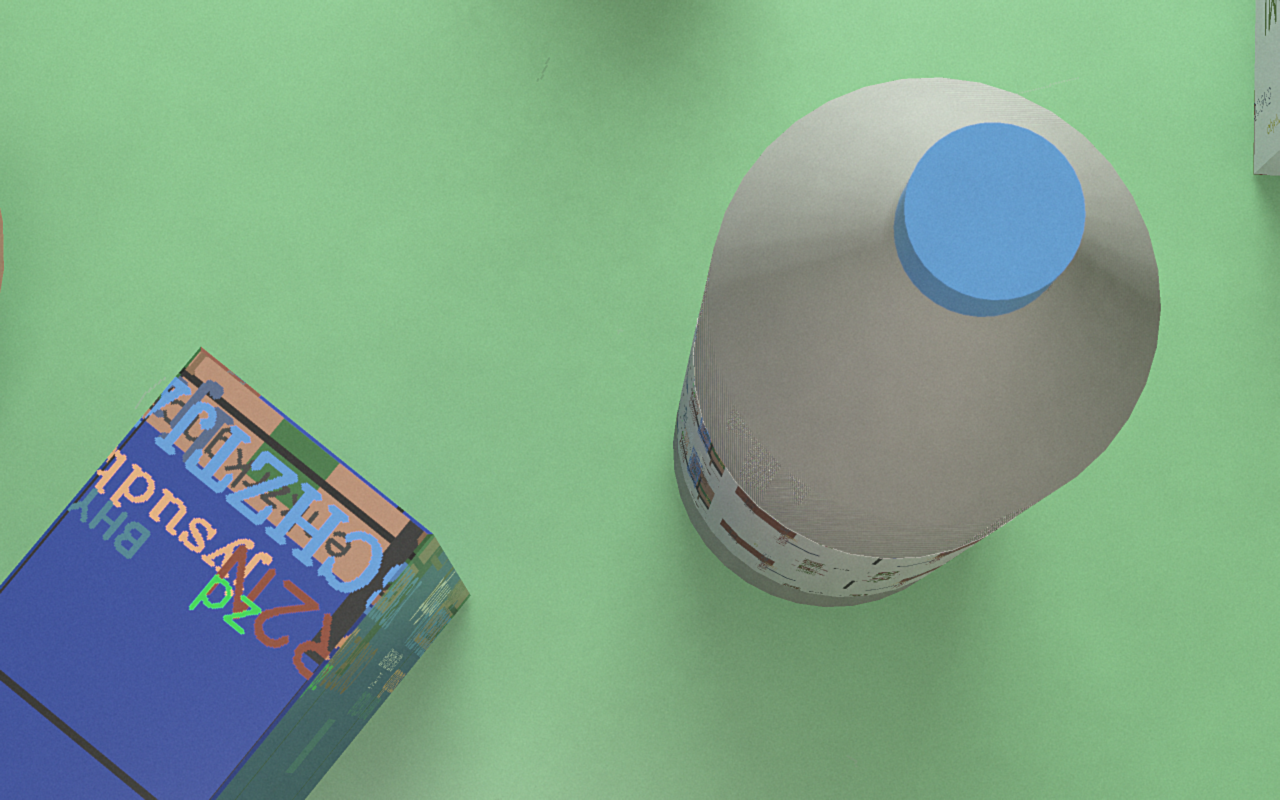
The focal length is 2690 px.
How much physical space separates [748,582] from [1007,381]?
271mm

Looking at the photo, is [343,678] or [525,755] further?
[525,755]

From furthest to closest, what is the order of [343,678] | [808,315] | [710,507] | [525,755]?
[525,755] → [710,507] → [343,678] → [808,315]

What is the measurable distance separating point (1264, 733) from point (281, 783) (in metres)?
0.28

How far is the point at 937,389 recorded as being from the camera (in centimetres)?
48.1

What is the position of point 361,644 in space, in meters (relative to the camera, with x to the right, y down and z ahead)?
(-0.062, 0.054, 0.594)

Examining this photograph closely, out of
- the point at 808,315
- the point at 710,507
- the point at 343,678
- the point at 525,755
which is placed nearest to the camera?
the point at 808,315

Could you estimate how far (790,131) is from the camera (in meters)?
0.52

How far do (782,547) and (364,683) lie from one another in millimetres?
110

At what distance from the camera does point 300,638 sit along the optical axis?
0.56 metres

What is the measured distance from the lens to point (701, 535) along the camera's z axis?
0.74m

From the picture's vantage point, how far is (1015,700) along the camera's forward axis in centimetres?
74.2

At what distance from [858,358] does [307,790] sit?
0.29 m

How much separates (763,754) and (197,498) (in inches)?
8.95

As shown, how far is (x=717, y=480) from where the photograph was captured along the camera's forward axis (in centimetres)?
62.4

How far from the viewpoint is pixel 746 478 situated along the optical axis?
575mm

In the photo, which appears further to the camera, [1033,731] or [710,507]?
[1033,731]

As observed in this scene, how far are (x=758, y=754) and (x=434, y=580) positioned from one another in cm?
14.3

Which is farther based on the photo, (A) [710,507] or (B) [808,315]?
(A) [710,507]

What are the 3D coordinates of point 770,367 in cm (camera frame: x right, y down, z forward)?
(2.5, -0.6, 50.5)

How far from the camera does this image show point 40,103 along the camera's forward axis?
0.76 meters

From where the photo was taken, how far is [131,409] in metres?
0.75

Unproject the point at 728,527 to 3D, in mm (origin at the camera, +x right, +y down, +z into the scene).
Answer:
(22, 32, 669)
